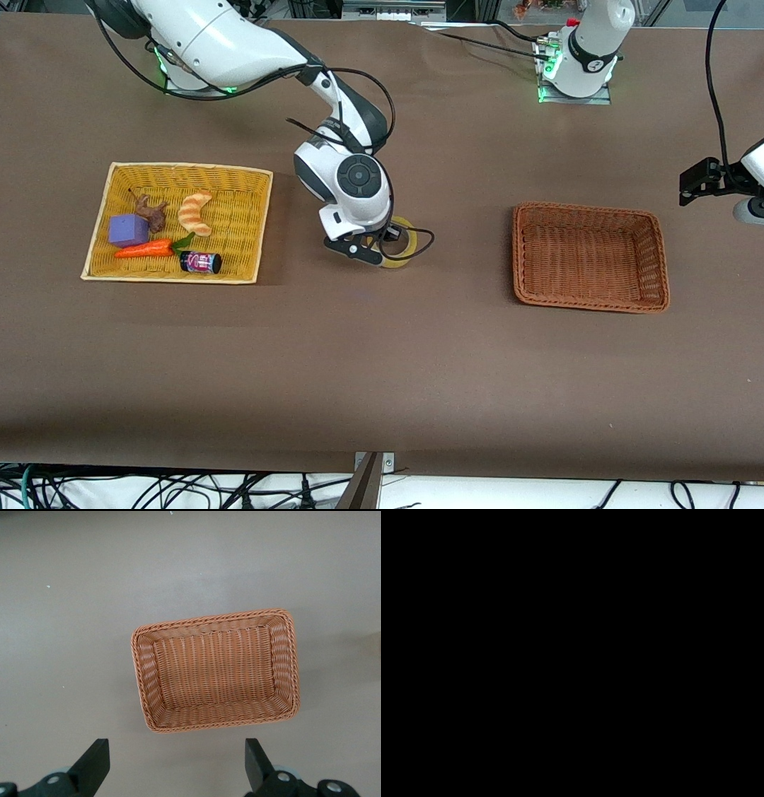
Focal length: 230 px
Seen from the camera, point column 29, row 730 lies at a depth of 60.6 centimetres.
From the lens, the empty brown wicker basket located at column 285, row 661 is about 50.7 centimetres away.
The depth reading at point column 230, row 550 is 52.0 centimetres.
